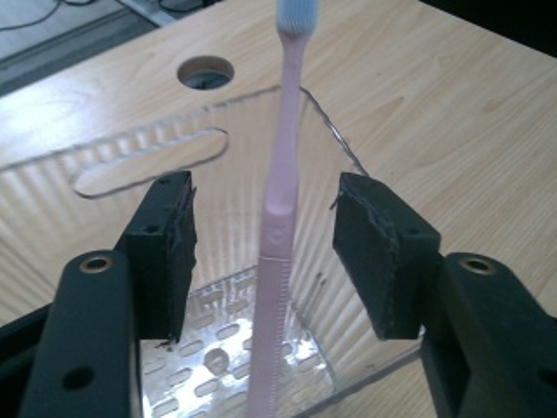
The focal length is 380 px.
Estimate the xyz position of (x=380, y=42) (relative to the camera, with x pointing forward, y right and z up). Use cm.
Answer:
(35.9, 9.3, 15.4)

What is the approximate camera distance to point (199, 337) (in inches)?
7.34

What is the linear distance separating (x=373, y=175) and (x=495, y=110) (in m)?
0.130

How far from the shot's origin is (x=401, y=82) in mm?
326

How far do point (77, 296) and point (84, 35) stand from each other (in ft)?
5.171

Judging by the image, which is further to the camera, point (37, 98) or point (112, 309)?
point (37, 98)

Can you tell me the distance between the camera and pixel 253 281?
207mm

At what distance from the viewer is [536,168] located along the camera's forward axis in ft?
0.919

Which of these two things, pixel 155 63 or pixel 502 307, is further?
pixel 155 63

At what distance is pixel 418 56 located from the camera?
1.151ft

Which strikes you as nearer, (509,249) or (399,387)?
(399,387)

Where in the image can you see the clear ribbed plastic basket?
(134, 166)

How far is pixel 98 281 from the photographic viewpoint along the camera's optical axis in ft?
0.217

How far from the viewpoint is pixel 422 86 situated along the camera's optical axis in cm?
32.5

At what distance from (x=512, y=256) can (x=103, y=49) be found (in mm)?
1431

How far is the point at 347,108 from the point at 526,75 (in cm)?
16.9

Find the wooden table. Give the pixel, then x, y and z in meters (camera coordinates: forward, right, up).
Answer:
[204,72], at (0.325, -0.065, 0.119)

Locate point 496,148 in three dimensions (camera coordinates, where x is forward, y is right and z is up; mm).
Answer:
(288, 157, 43)

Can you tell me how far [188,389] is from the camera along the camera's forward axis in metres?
0.173
